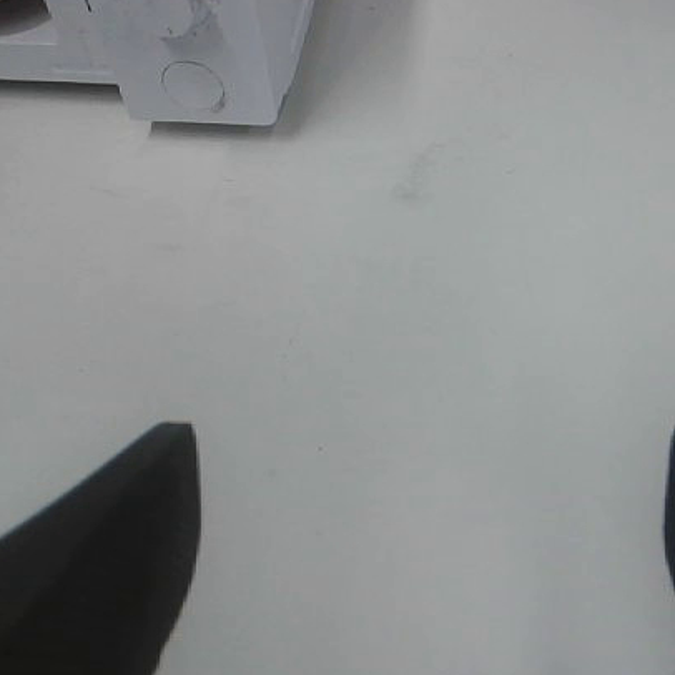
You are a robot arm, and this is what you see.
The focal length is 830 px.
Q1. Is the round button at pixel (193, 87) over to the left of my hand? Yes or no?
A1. Yes.

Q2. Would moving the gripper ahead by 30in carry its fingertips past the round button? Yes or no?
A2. Yes.

